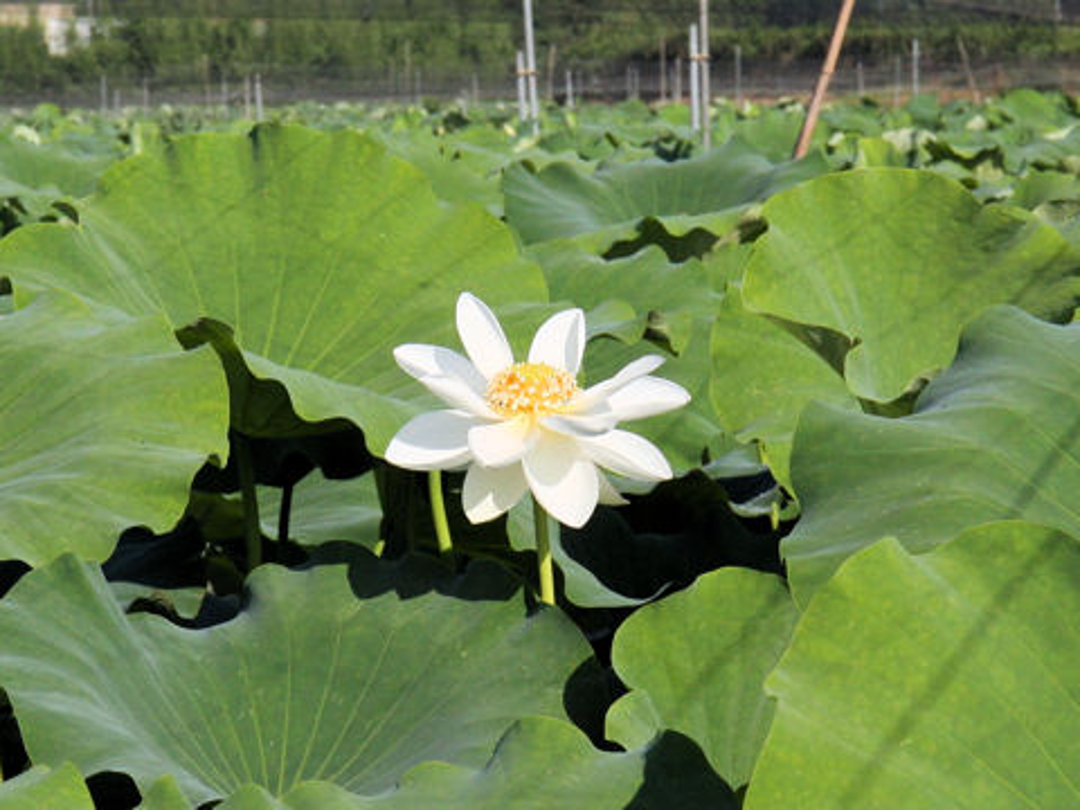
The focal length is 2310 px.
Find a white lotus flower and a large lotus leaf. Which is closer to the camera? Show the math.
White lotus flower: at (532, 419), depth ≈ 155.8 cm
Large lotus leaf: at (646, 194), depth ≈ 315.4 cm
Depths: 155.8 < 315.4
Closer to the camera: white lotus flower
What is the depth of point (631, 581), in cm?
188.1
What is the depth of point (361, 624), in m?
1.652
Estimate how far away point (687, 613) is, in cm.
159.8
